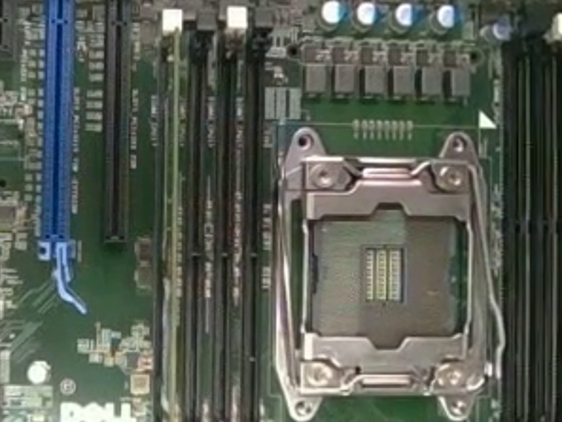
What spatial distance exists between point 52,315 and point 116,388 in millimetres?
34

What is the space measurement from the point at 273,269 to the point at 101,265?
0.200 ft

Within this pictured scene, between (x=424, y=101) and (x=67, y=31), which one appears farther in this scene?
(x=424, y=101)

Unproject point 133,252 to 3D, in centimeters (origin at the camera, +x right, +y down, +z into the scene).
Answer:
(-5.2, 1.5, 25.9)

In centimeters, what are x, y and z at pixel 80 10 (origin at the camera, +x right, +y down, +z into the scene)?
(-7.1, -7.2, 25.6)

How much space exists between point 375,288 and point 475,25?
0.338 feet

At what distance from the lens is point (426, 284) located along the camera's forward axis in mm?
279

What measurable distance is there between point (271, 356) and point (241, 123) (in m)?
0.083

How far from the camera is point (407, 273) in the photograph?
0.277m

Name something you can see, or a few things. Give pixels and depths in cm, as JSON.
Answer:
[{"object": "motherboard", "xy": [19, 351], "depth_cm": 25.1}, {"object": "CPU socket", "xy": [385, 277], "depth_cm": 27.5}]

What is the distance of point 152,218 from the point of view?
0.261 metres

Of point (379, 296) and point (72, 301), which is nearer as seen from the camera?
point (72, 301)

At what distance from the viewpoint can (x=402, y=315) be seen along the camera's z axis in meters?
0.276

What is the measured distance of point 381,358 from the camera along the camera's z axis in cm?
27.3

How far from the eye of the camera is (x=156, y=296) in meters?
0.260

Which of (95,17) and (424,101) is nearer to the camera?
(95,17)

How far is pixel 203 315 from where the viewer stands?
26.3 centimetres

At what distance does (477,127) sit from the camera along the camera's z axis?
0.286m
